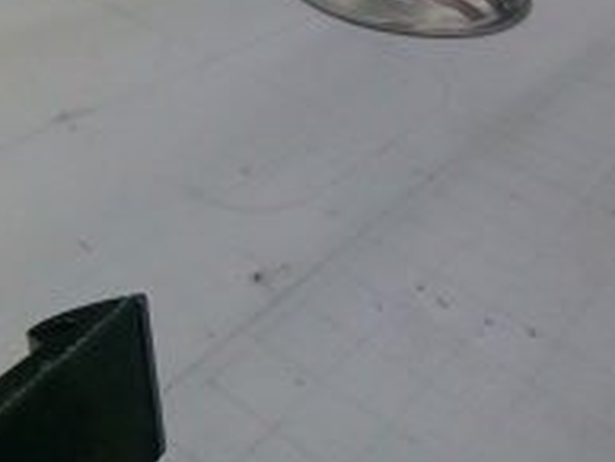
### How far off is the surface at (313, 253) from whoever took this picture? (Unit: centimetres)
That's 23.7 centimetres.

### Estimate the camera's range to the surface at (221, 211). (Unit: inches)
I'd say 10.0 inches.

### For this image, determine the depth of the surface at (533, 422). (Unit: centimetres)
It's roughly 18.5 centimetres from the lens.

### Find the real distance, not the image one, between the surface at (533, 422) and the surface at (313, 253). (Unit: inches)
Close to 3.6 inches.

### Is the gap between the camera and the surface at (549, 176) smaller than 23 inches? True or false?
true

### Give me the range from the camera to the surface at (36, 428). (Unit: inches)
Estimated at 2.8 inches.

